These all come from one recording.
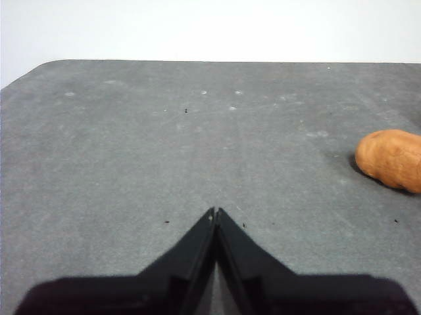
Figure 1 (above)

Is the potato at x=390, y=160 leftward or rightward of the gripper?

Right for the potato at x=390, y=160.

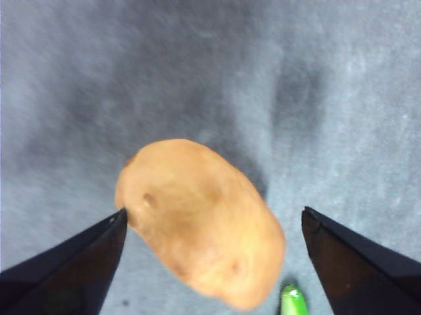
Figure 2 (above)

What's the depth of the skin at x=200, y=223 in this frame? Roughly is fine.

The depth is 13 cm.

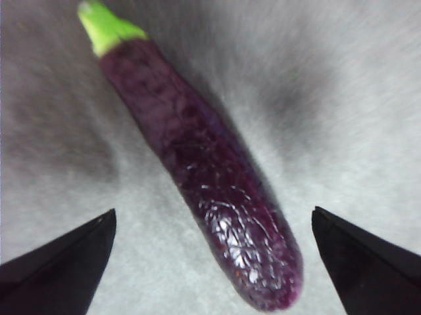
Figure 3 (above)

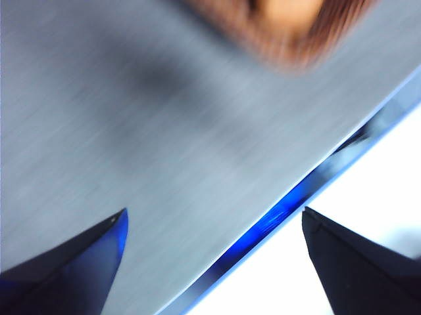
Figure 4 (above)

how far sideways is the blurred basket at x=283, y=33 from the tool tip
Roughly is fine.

Looks like 7 cm right.

